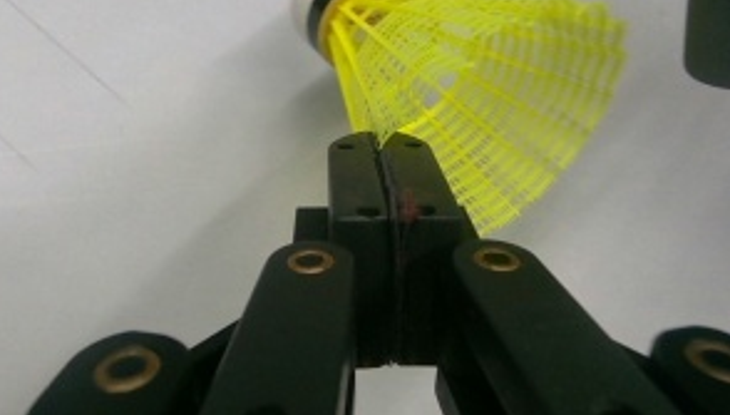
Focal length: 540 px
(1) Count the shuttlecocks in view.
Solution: Just one.
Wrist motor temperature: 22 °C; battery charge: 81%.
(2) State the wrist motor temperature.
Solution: The wrist motor temperature is 22 °C.
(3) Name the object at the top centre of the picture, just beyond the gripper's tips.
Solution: It is a shuttlecock.
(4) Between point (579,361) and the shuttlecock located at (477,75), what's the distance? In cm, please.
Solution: That's roughly 8.4 cm.
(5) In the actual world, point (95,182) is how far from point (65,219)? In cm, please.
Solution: That's roughly 1.3 cm.
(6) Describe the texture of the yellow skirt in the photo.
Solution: It has an open, net-like mesh with ribs running along it.
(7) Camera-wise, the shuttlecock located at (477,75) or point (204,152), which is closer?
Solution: The shuttlecock located at (477,75) is in front.
